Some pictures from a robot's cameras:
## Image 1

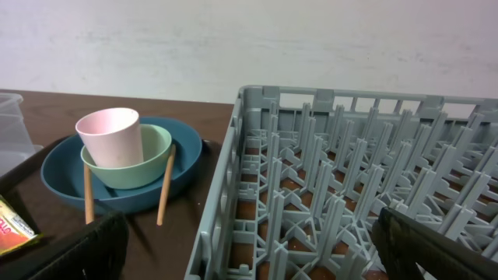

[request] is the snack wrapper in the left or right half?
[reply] Left
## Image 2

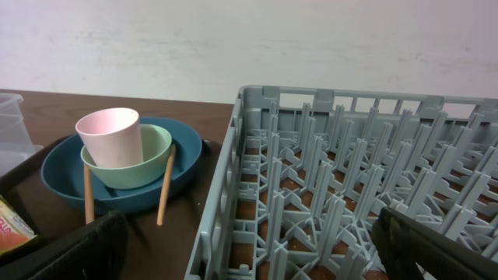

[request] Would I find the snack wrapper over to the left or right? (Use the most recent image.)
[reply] Left
